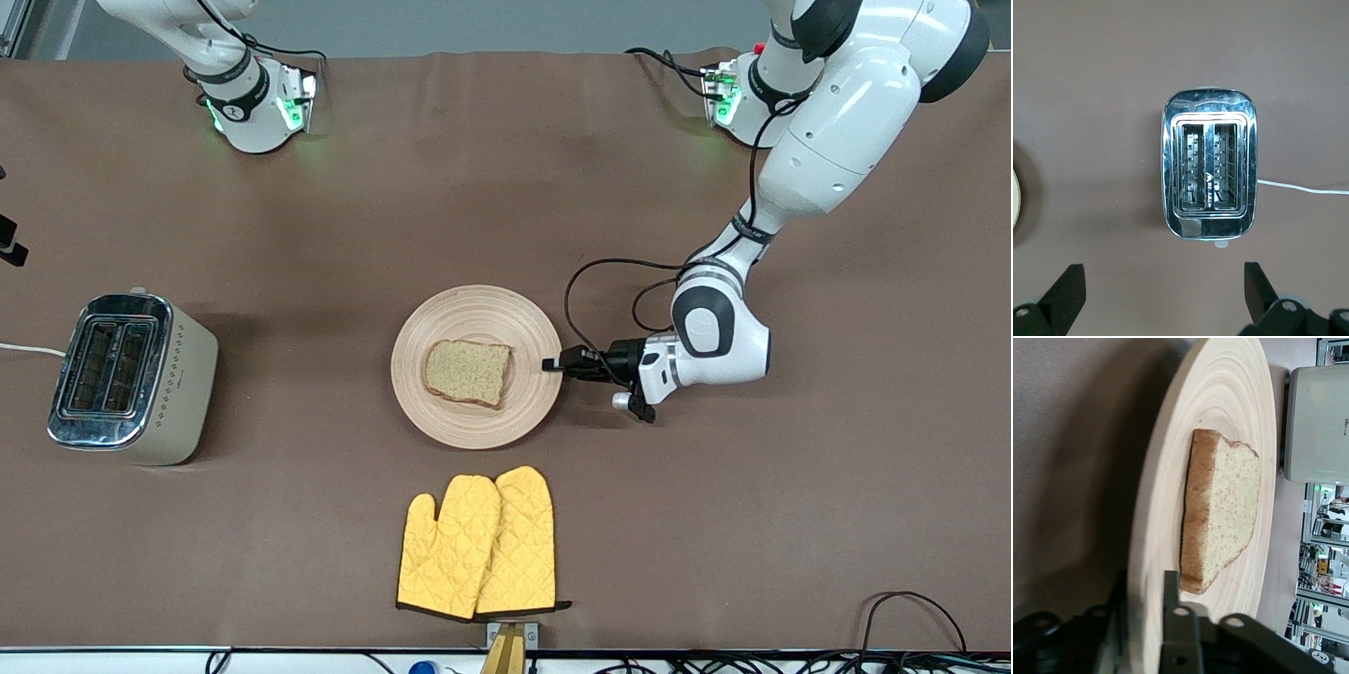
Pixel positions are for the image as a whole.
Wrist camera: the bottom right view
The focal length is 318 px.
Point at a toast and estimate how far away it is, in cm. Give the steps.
Location: (1223, 506)
Endpoints: (1212, 583), (1227, 439)
Apparent size = √((1227 − 1212)² + (583 − 439)²) = 145 px
True size ≈ 11.0 cm
Distance from the camera = focal length × true size ÷ apparent size = 318 × 11.0 ÷ 145 = 24.1 cm
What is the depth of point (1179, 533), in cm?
22.5
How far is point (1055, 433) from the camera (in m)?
0.139
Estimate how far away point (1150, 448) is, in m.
0.136
